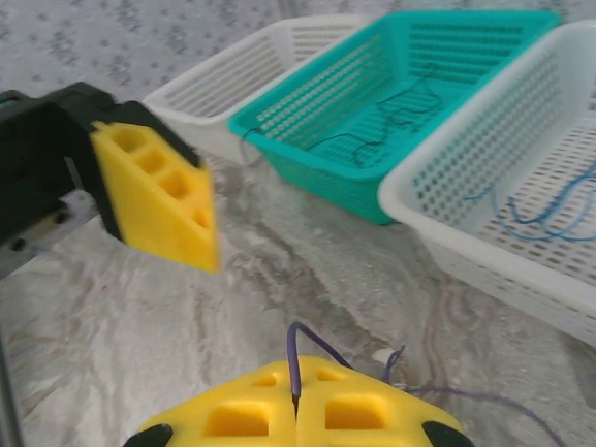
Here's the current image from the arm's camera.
**How far away does point column 577, row 385 sit from the point where this was shot (centimeters)?**
28.4

**If I'm looking through this camera, how far away is point column 318, row 347 (centimeters)?**
36.6

**how much deeper in the frame is point column 379, row 117 than point column 58, row 112
Use centimeters.**
46.8

**Based on this photo, what's the distance between point column 139, row 272 and point column 58, row 112 (centimeters)?**
40.6

